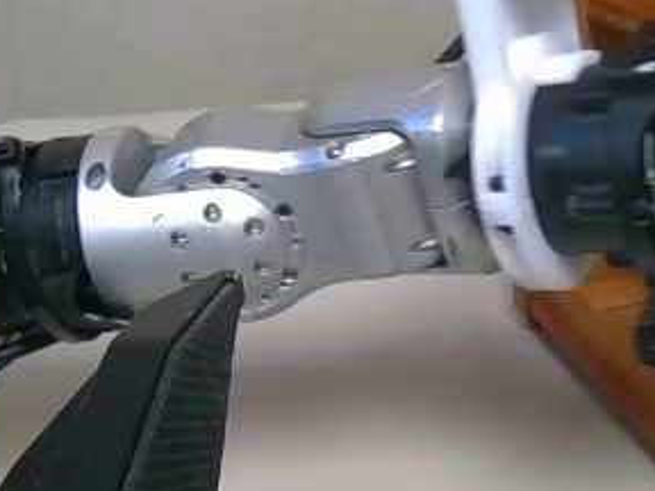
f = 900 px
Operator: How much further from the camera does the point at column 556, row 412 appear to be than the point at column 235, row 287? Report lengths in cm. A rough figure will do. Format: JSON
Robot: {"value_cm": 28}
Operator: What's the depth of the point at column 317, row 207 in this frame? Report lengths in cm. A rough figure will do. Format: JSON
Robot: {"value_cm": 24}
Operator: Identify the one closer to the camera: the point at column 180, row 403 or the point at column 501, row 151. Format: JSON
Robot: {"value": "point at column 180, row 403"}
